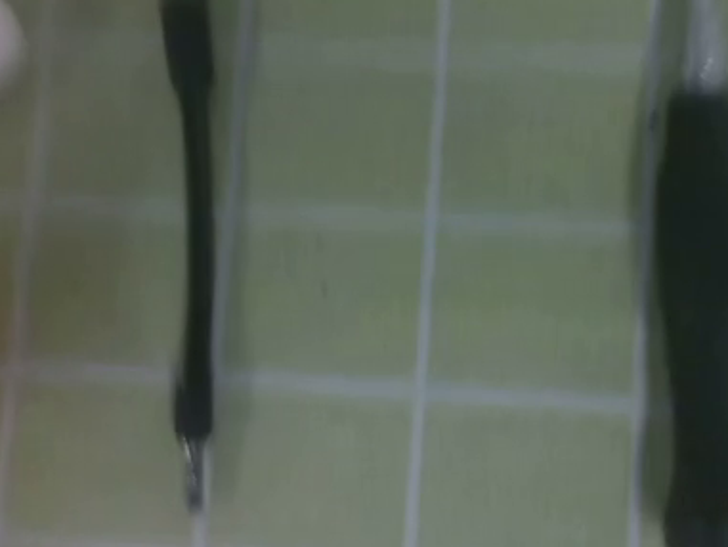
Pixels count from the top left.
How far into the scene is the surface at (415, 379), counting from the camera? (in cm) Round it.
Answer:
The camera is 26 cm from the surface at (415, 379).
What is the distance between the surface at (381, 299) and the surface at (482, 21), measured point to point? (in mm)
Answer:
I get 69 mm.
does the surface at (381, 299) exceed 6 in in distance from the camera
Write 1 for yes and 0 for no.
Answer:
1
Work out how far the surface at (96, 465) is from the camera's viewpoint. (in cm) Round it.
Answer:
Roughly 27 cm from the viewpoint.
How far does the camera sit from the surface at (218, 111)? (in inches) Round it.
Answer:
Somewhere near 11 in.
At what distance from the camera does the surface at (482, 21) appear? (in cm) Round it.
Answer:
27 cm.
